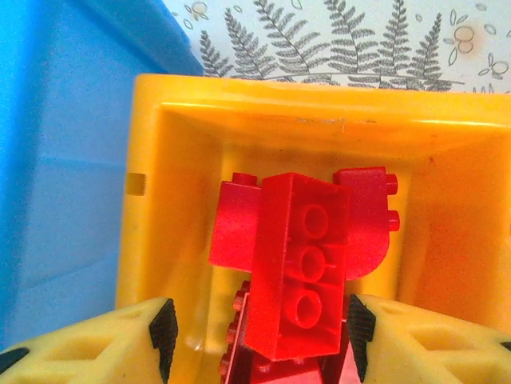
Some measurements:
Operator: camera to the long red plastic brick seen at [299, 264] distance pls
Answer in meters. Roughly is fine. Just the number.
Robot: 0.11
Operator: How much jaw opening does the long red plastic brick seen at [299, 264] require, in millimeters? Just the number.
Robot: 37
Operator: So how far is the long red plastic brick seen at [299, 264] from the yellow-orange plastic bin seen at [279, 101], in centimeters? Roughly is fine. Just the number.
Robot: 6
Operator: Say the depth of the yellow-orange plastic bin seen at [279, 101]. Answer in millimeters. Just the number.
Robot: 90
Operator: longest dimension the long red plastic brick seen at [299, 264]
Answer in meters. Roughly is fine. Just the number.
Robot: 0.07
